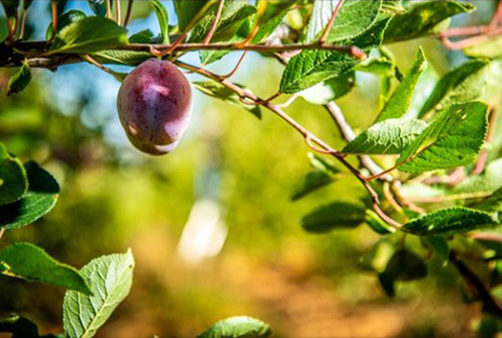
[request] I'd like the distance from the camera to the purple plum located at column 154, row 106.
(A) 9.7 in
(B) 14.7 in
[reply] B
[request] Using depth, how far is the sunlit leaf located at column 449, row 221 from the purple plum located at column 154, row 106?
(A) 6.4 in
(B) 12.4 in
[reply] A
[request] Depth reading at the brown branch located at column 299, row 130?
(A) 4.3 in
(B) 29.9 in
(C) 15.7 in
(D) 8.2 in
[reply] C
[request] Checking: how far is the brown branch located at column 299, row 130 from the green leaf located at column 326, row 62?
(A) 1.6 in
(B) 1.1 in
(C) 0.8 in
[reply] A
